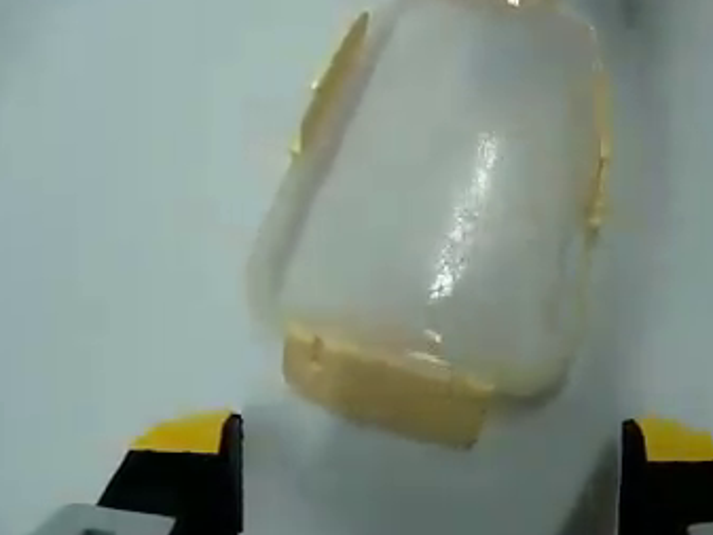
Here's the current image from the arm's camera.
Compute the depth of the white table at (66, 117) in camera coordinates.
Looks like 20.9 centimetres.
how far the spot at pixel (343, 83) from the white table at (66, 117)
~16.7 centimetres
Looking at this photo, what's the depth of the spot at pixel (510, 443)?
Looks like 12.8 centimetres.
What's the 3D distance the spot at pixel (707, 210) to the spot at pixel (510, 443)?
~12.0 centimetres
